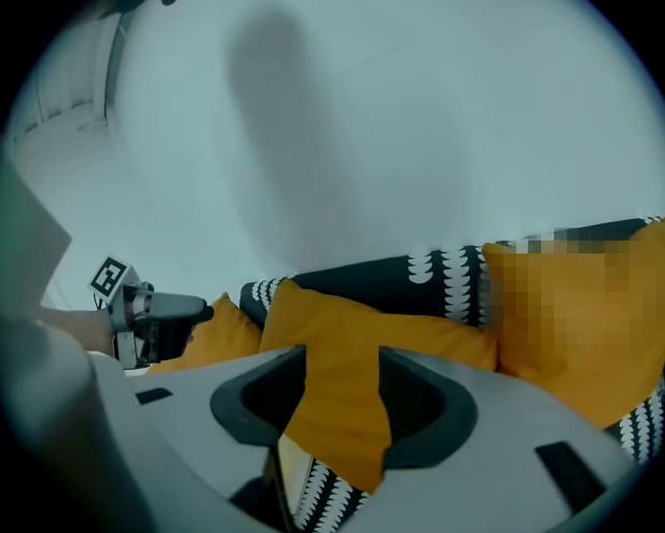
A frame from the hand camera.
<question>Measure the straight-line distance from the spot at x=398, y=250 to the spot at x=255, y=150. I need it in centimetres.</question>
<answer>roughly 41 centimetres</answer>
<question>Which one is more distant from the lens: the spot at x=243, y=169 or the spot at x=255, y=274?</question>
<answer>the spot at x=255, y=274</answer>
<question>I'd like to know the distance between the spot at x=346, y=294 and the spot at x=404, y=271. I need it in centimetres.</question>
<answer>roughly 15 centimetres</answer>
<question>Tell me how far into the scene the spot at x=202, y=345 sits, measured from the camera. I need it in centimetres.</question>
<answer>roughly 47 centimetres</answer>
